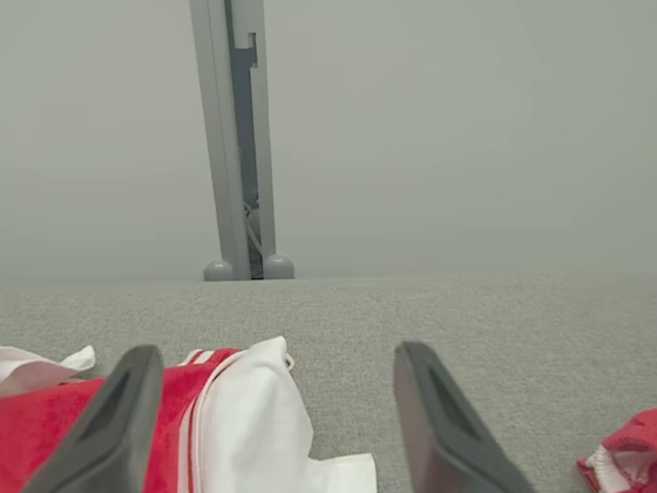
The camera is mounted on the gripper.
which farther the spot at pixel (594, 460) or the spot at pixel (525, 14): the spot at pixel (525, 14)
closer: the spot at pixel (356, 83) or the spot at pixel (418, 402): the spot at pixel (418, 402)
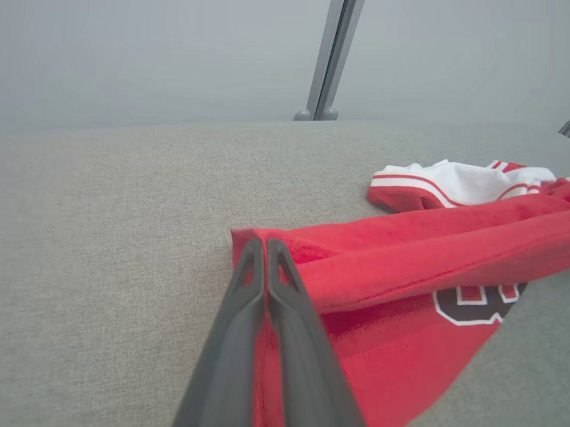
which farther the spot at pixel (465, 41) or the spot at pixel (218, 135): the spot at pixel (465, 41)
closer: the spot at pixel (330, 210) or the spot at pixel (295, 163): the spot at pixel (330, 210)
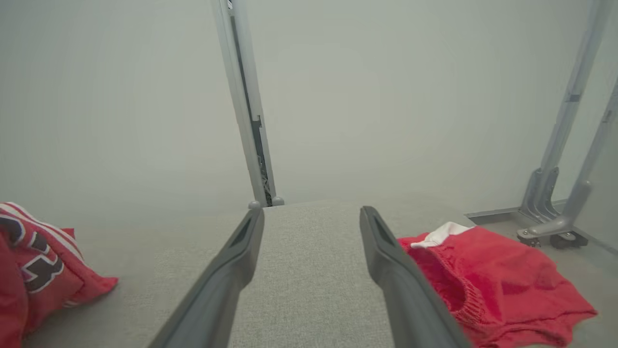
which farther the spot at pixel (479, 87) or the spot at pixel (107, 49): the spot at pixel (479, 87)
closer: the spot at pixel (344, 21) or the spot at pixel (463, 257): the spot at pixel (463, 257)
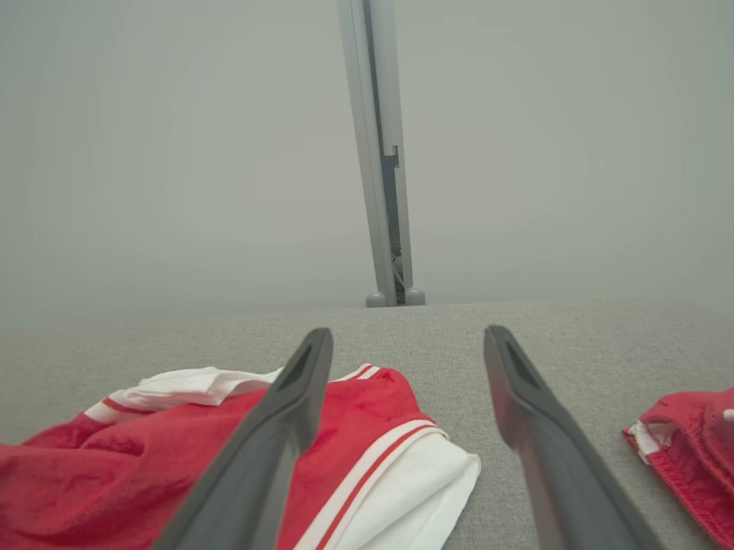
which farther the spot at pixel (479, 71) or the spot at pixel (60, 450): the spot at pixel (479, 71)
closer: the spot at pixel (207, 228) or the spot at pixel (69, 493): the spot at pixel (69, 493)
